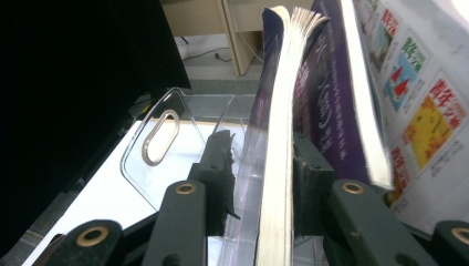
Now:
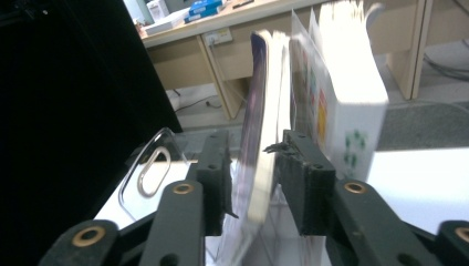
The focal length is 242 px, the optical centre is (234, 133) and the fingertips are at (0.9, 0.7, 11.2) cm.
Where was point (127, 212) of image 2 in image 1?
[130, 181]
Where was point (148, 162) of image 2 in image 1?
[155, 126]
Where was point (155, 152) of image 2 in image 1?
[163, 115]
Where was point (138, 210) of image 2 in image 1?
[142, 178]
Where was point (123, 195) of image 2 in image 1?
[125, 164]
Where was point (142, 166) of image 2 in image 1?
[148, 129]
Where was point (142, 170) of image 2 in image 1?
[147, 135]
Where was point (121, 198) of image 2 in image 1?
[123, 167]
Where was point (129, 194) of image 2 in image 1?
[133, 162]
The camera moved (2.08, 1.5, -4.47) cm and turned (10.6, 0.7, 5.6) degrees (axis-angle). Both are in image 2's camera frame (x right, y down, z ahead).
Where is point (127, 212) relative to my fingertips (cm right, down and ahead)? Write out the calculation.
In image 1: (130, 181)
Lens distortion: small
With the camera's turn undone = (130, 181) rotated by (-10.6, -0.7, -5.6) degrees = (128, 241)
Disparity in y = 241 - 212 = 29 px
Pixels from centre = 241 - 133 = 108 px
Depth = (focal length * move down - pixels from centre * move ahead) / disparity = (242 * 1.5 - 108 * (-4.47)) / 29 = (363 - (-482.76)) / 29 = 845.76 / 29 = 29.2 cm
Right of the camera = (x - centre x) * depth / focal length = (127 - 234) * 29.2 / 242 = -12.9 cm
Down from the camera = (y - centre y) * depth / focal length = (212 - 133) * 29.2 / 242 = 9.5 cm
Offset = (right, down, depth) - fingertips = (-12.9, 9.5, 29.2) - (0.9, 0.7, 11.2) = (-13.8, 8.8, 18.0) cm
Between the fingers? no
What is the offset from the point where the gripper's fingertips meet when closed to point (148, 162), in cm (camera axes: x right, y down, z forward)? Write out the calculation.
In image 1: (155, 126)
Lens distortion: small
With the camera's turn undone = (155, 126) rotated by (-10.6, -0.7, -5.6) degrees = (152, 179)
Disparity in y = 179 - 162 = 17 px
Pixels from centre = 179 - 133 = 46 px
Depth = (focal length * move down - pixels from centre * move ahead) / disparity = (242 * 1.5 - 46 * (-4.47)) / 17 = (363 - (-205.62)) / 17 = 568.62 / 17 = 33.4 cm
Right of the camera = (x - centre x) * depth / focal length = (148 - 234) * 33.4 / 242 = -11.9 cm
Down from the camera = (y - centre y) * depth / focal length = (162 - 133) * 33.4 / 242 = 4.0 cm
Offset = (right, down, depth) - fingertips = (-11.9, 4.0, 33.4) - (0.9, 0.7, 11.2) = (-12.8, 3.3, 22.2) cm
Between the fingers? no
